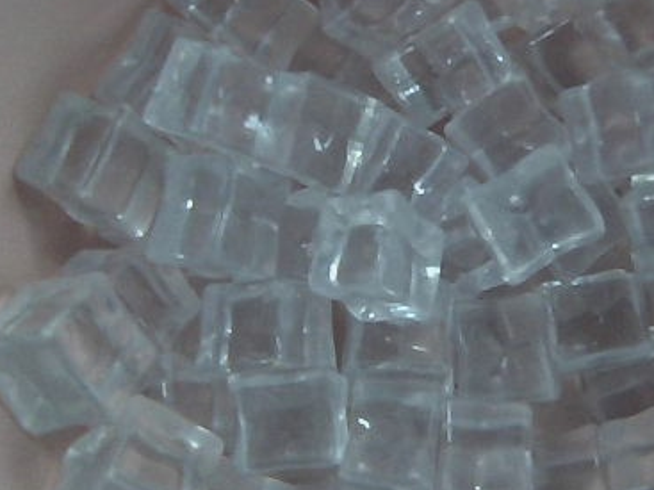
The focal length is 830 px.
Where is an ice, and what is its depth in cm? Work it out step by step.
Pixel: (61, 351)
Endpoints: (17, 291), (111, 411)
Size in the image = √((111 - 17)² + (411 - 291)²) = 152 px
Actual size ≈ 2.9 cm
Distance from the camera = focal length × actual size / size in the image = 830 × 2.9 / 152 = 15.8 cm
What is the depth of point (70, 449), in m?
0.157
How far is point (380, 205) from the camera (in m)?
0.184
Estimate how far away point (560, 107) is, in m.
0.192
